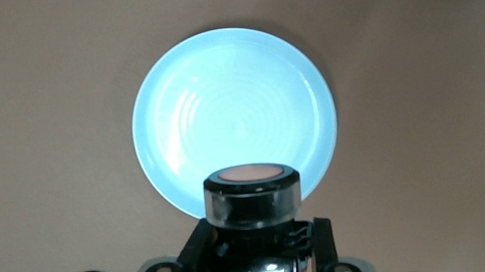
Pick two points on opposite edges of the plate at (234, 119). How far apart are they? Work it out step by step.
True size ≈ 18.7 cm
Edges: (132, 137), (333, 100)
Size in pixels = √((333 - 132)² + (137 - 100)²) = 204 px
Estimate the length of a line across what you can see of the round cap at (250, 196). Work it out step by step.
True size ≈ 3.5 cm
Edges: (205, 201), (301, 192)
Size in pixels = √((301 - 205)² + (201 - 192)²) = 96 px
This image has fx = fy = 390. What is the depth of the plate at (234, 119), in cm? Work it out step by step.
Depth = focal length × true size / size in pixels = 390 × 18.7 / 204 = 35.8 cm
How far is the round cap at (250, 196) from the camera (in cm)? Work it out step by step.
Depth = focal length × true size / size in pixels = 390 × 3.5 / 96 = 14.2 cm
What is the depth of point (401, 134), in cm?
39.5
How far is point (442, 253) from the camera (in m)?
0.425
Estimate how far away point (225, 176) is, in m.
0.146
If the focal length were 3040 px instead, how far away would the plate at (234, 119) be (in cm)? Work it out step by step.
Depth = focal length × true size / size in pixels = 3040 × 18.7 / 204 = 278.7 cm
